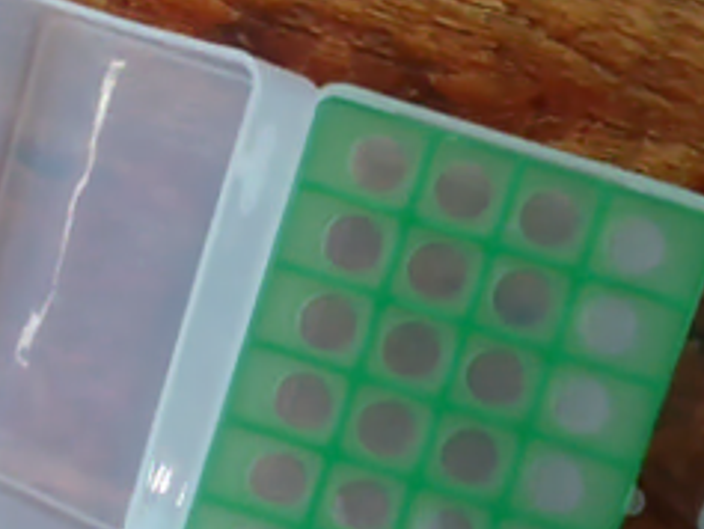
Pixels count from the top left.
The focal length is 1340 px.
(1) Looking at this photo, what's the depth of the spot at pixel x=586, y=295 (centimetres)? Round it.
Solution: 26 centimetres
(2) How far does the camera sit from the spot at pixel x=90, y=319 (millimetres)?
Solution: 366 millimetres
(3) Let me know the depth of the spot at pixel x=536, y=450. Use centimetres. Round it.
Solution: 27 centimetres
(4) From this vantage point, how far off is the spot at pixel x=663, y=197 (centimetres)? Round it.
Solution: 26 centimetres
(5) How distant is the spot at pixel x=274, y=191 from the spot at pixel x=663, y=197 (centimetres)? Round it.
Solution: 8 centimetres
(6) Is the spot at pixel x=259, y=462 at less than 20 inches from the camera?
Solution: yep
